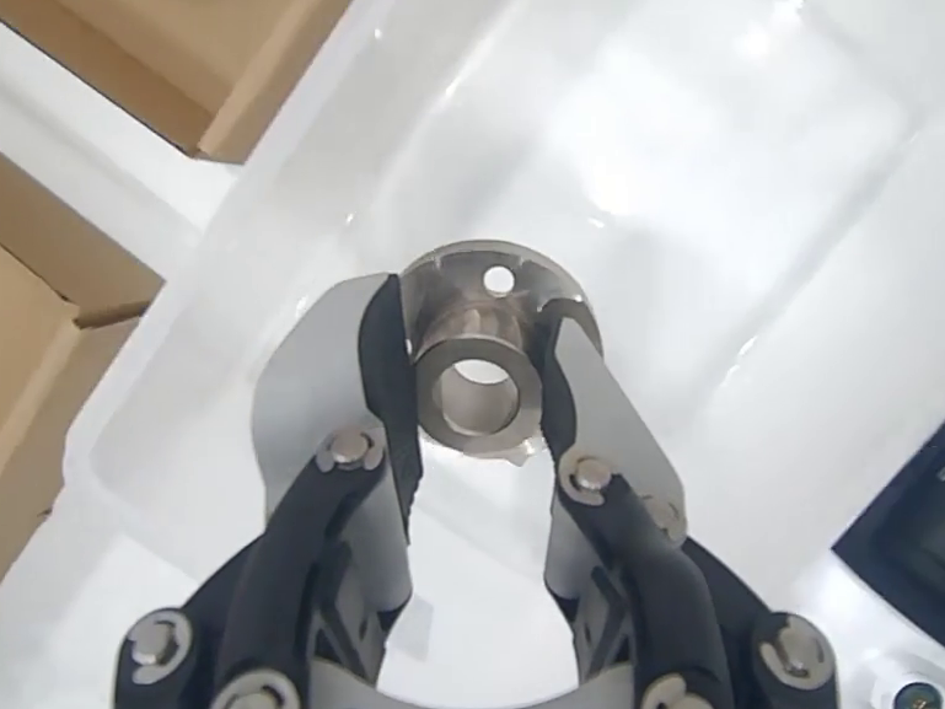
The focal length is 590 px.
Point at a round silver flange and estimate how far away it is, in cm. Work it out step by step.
Location: (472, 300)
Edge pixels: (490, 241), (520, 459)
Apparent size = √((520 - 490)² + (459 - 241)²) = 220 px
Real size ≈ 5.1 cm
Depth = focal length × real size / apparent size = 590 × 5.1 / 220 = 13.7 cm
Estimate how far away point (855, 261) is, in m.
0.24
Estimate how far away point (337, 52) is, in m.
0.16
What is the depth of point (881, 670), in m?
0.57
